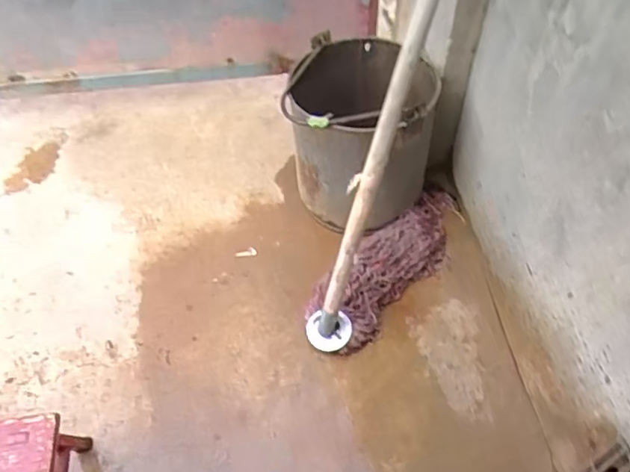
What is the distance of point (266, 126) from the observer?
1216 mm

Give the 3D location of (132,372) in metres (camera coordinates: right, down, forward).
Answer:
(-0.305, 0.228, 0.922)

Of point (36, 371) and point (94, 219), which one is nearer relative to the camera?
point (36, 371)

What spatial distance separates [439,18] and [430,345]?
1.880 feet

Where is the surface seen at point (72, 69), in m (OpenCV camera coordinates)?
(-0.523, -0.361, 1.191)

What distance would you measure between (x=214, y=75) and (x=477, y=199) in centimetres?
63.6

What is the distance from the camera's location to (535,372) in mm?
844

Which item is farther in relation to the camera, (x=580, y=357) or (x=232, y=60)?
(x=232, y=60)

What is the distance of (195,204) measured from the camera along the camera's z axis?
1144 millimetres

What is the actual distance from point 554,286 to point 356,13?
2.273 feet

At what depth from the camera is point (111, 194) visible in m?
1.149

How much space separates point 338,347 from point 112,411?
0.378 meters

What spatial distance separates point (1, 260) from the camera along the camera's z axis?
3.500 feet

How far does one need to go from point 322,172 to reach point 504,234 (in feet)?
1.085

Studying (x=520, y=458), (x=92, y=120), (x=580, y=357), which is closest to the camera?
(x=580, y=357)

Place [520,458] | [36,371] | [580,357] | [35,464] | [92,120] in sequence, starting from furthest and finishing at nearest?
[92,120] > [36,371] > [520,458] > [580,357] > [35,464]

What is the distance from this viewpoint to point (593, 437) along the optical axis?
28.23 inches

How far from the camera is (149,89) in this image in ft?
4.141

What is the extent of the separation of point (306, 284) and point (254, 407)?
232mm

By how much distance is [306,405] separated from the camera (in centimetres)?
88.8

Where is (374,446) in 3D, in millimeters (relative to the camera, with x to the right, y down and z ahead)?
(92, 328, 858)

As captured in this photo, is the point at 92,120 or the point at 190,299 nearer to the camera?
the point at 190,299

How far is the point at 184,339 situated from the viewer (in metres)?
0.955
